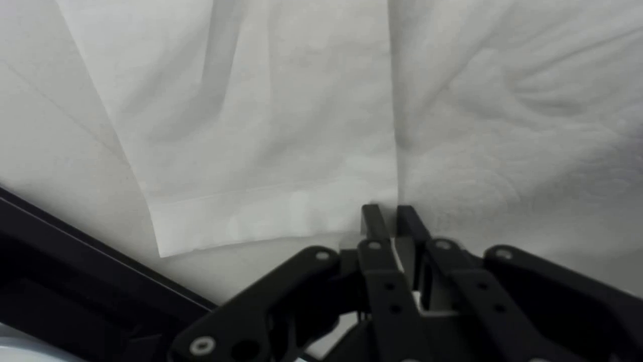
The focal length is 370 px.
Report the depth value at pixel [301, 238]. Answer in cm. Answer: 19.6
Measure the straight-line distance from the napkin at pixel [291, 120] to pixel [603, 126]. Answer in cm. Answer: 14.1
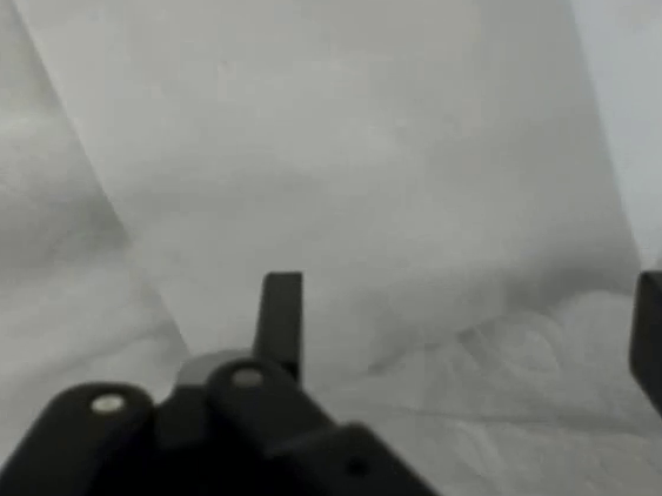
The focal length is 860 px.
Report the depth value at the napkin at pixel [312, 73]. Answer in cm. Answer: 20.2
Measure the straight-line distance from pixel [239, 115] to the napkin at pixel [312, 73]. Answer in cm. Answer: 2.0
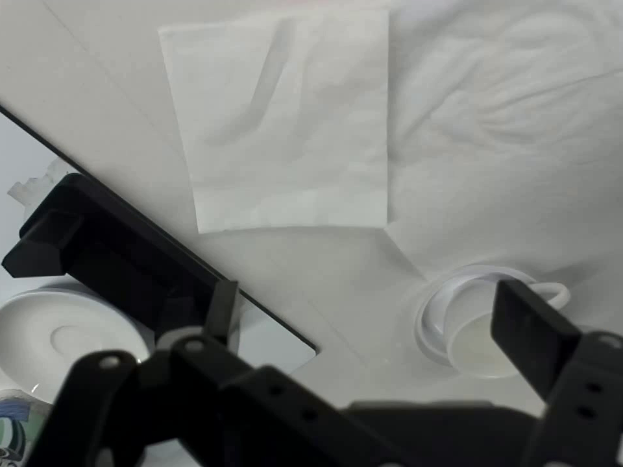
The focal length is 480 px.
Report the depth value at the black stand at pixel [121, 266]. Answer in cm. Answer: 30.6
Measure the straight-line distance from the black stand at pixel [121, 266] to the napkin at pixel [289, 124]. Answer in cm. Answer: 14.4
